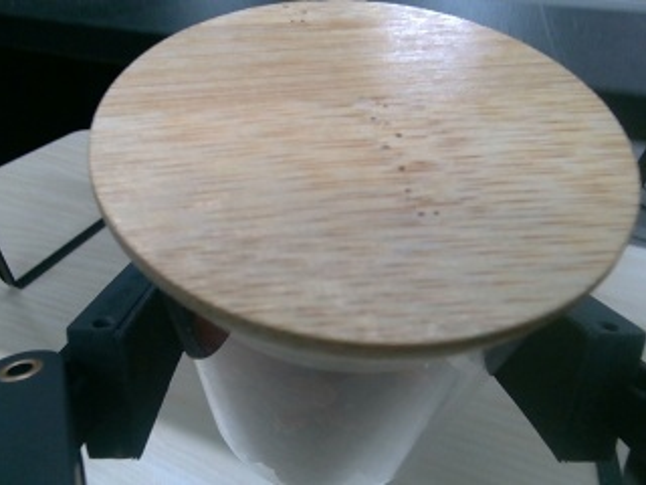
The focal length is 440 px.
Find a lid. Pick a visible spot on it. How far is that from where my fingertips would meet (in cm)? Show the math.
Where the fingertips would meet: at (324, 276), depth ≈ 11.2 cm
Lid: at (362, 168), depth ≈ 6.2 cm
Forward = object depth − fingertip depth = 6.2 − 11.2 = -5.0 cm
Right of the fingertips ≈ 0.1 cm
Down from the fingertips ≈ -1.9 cm
Distance = √(forward² + right² + down²) = √((-5.0)² + 0.1² + (-1.9)²) = 5.3 cm
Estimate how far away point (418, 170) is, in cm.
6.1
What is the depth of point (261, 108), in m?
0.070
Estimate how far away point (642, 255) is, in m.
0.487
